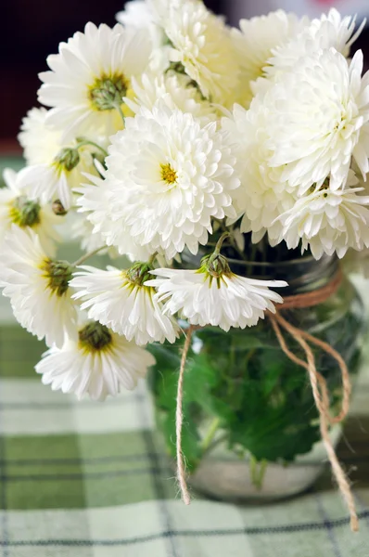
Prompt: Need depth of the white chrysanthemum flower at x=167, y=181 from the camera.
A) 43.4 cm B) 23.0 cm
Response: A)

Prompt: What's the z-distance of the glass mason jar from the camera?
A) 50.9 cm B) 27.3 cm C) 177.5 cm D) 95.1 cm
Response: A)

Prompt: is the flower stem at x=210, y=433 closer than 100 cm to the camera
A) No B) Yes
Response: B)

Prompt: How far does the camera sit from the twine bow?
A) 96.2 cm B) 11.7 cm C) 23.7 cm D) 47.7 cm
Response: D)

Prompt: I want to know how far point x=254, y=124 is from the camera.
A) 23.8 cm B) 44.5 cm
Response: B)

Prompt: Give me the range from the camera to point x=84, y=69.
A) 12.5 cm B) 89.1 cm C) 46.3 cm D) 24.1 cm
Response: C)

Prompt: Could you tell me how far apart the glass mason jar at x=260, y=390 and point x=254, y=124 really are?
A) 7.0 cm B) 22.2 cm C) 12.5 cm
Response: C)

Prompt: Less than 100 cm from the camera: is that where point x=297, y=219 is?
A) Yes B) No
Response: A)

